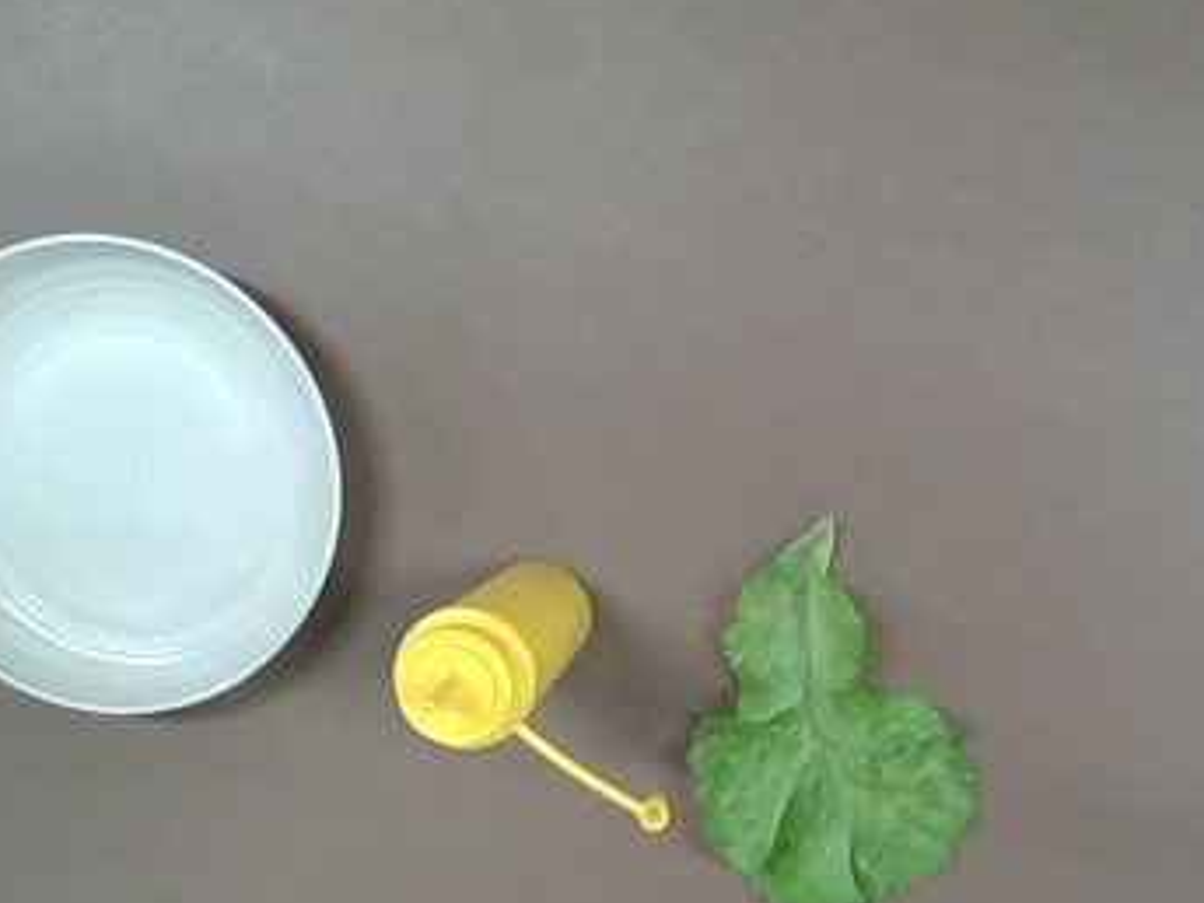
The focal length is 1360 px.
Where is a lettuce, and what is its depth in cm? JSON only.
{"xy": [820, 757], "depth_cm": 57.5}
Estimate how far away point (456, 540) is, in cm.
58.2
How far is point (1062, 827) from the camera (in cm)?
59.4
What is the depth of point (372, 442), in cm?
57.5
